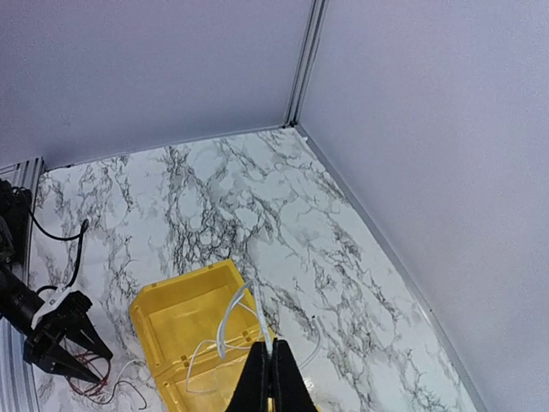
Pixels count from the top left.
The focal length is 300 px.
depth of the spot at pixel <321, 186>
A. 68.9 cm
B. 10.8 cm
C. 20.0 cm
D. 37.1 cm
A. 68.9 cm

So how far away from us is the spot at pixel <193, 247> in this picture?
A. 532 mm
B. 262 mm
A. 532 mm

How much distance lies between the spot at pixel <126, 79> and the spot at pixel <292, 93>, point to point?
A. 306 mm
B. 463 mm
B. 463 mm

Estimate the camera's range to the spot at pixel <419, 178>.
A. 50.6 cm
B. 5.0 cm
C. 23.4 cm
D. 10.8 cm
A. 50.6 cm

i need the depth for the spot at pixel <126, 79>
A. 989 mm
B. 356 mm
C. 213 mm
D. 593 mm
D. 593 mm

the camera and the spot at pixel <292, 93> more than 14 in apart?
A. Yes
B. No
A. Yes

